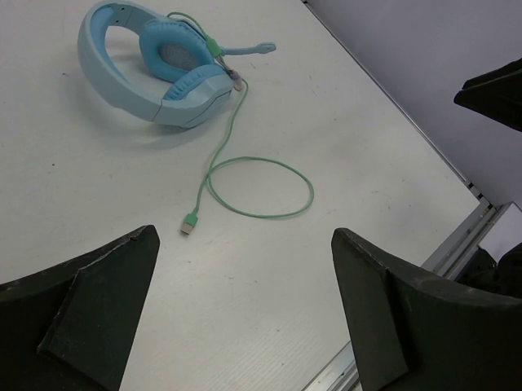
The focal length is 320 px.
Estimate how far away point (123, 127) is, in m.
0.45
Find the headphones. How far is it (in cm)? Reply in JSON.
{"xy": [180, 54], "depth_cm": 48.3}
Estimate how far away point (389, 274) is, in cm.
8.9
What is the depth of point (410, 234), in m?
0.55
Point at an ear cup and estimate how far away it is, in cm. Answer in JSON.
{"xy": [160, 34], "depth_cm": 45.0}
